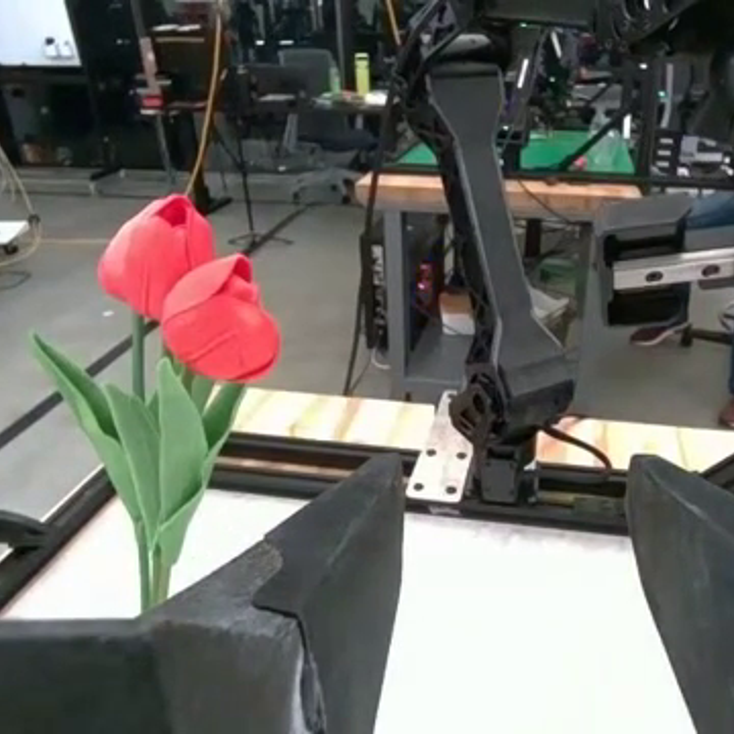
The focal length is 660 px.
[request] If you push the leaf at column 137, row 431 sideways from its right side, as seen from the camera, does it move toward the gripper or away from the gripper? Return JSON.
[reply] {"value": "away from the gripper"}
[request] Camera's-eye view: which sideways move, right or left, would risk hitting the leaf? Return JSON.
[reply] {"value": "left"}
